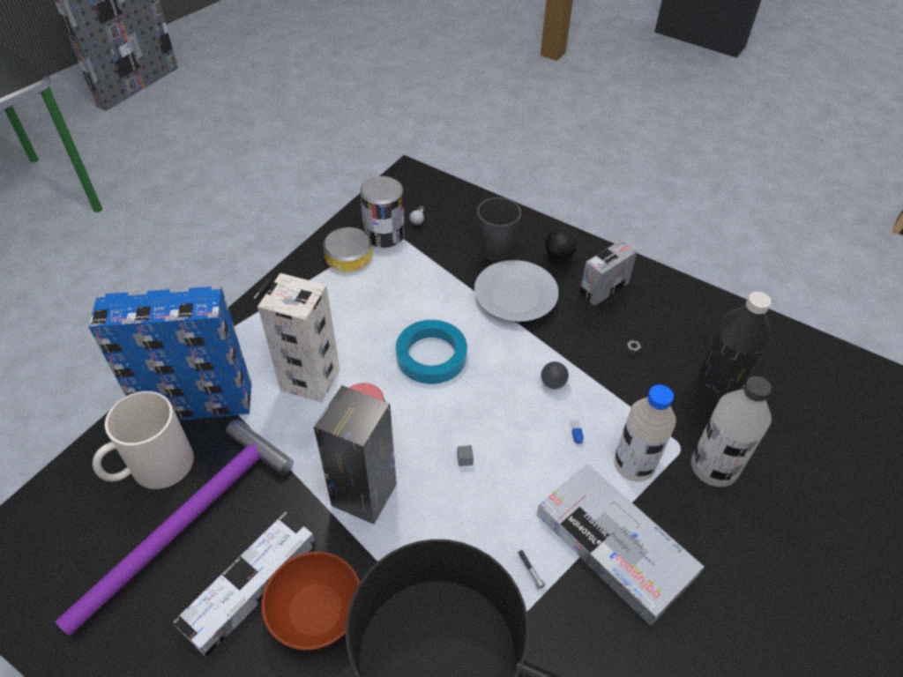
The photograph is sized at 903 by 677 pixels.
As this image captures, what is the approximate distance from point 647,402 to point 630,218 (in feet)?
5.050

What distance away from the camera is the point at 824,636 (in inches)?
36.91

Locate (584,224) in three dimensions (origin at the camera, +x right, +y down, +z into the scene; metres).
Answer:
(0.419, -0.360, 2.386)

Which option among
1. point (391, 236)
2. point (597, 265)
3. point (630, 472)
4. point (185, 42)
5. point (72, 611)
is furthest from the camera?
point (185, 42)

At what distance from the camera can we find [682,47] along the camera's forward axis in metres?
3.093

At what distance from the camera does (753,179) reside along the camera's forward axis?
254.5cm

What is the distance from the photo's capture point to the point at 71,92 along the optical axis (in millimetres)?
2812

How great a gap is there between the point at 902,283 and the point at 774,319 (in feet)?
4.114

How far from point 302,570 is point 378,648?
137mm

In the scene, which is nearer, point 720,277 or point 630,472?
point 630,472

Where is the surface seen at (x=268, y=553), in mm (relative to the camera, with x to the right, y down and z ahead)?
(-232, 273, 960)

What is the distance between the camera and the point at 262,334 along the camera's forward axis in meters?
1.236

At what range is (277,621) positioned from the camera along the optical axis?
922mm

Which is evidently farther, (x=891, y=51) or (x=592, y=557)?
(x=891, y=51)

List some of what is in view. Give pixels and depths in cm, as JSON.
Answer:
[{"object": "plate", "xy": [516, 290], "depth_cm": 130.4}]

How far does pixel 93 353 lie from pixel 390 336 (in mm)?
1161

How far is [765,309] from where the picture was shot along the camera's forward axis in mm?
1039

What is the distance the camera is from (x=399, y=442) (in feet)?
3.637
